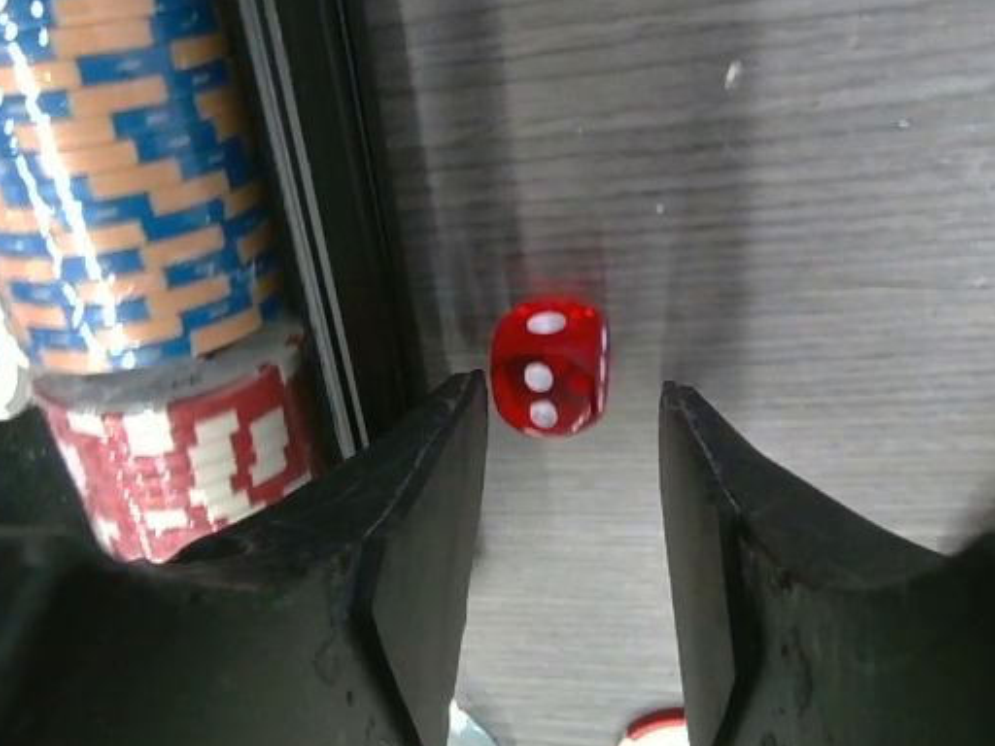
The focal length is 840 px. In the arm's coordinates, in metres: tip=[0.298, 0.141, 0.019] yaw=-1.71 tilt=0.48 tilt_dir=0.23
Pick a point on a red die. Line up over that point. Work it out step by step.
Red die: at (547, 356)
Spot straight below the gripper: (566, 400)
Gap right in the picture ≈ -0.001 m
Gap up in the picture ≈ 0.014 m
Picture right, in the arm's axes = (cos(yaw), sin(yaw)) = (cos(-1.71), sin(-1.71)) = (-0.139, -0.990)
Picture up, in the arm's axes = (-sin(yaw), cos(yaw)) = (0.990, -0.139)
Move = gap right × picture right + gap up × picture up = -0.001 × (-0.139, -0.990) + 0.014 × (0.990, -0.139) = (0.014, -0.001) m
Goal = tip + move = (0.298, 0.141) + (0.014, -0.001) = (0.312, 0.140) m
Length of the move = √(0.014² + (-0.001)²) = 0.014 m
Lined up to begin with (within 0.02 m)? 0.014 < 0.02, so yes
